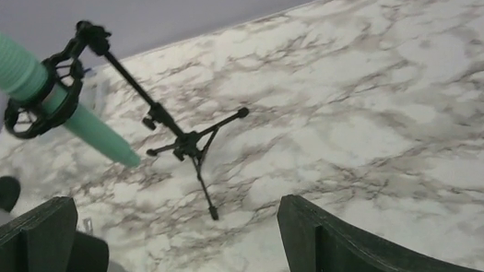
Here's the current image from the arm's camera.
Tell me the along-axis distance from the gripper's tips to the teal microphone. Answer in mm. 179
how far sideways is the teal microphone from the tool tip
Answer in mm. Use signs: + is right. -153
